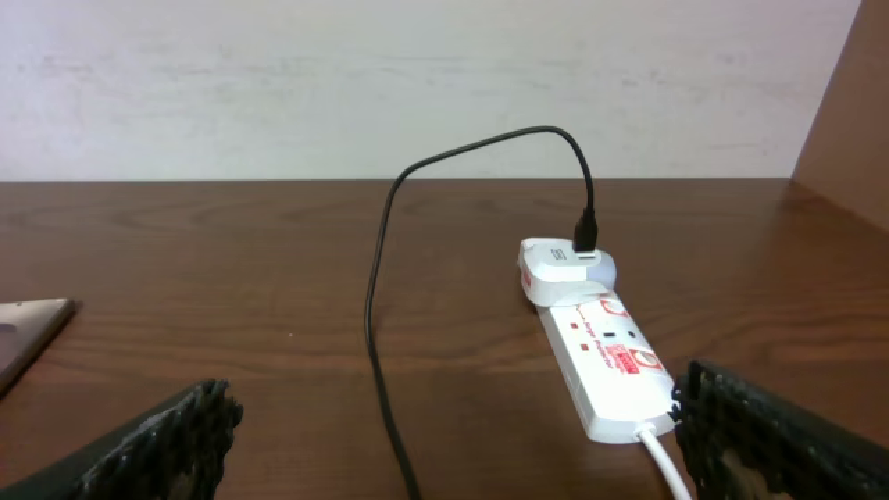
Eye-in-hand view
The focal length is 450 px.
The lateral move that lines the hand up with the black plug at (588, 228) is 0.11 m to the right.
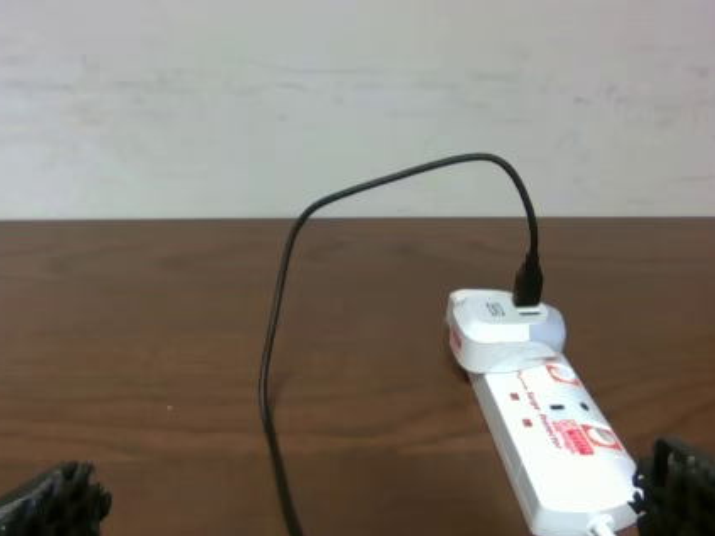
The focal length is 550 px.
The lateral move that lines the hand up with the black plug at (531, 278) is 0.11 m to the right.
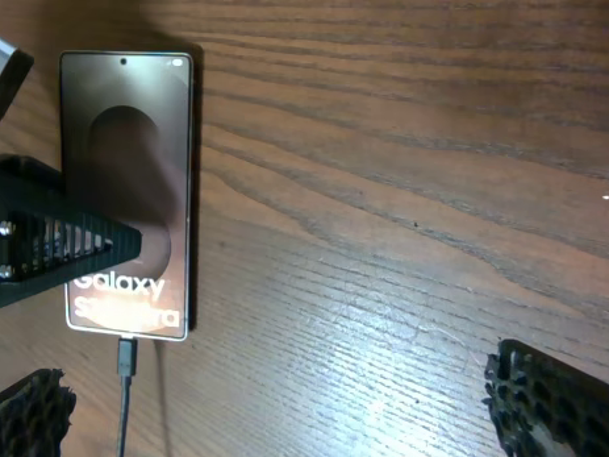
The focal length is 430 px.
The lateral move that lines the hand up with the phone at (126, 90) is 0.08 m to the left.
